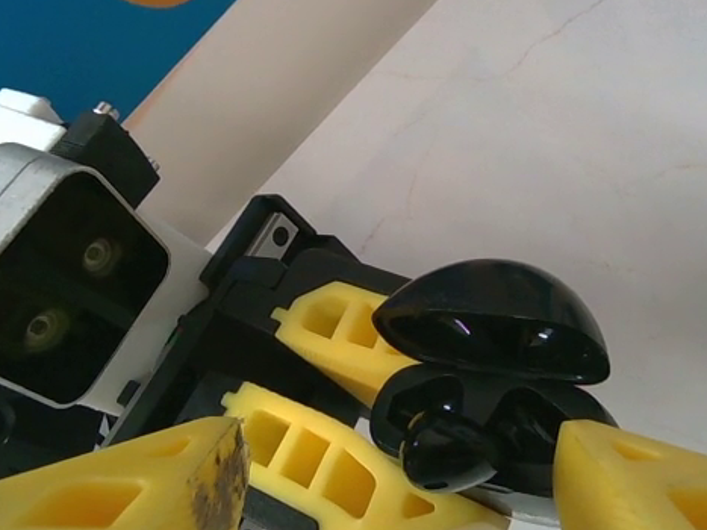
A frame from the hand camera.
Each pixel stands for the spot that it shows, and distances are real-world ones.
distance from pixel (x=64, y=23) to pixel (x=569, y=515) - 60.3 centimetres
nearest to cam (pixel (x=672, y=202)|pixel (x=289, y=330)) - pixel (x=289, y=330)
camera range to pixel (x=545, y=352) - 10.2 centimetres
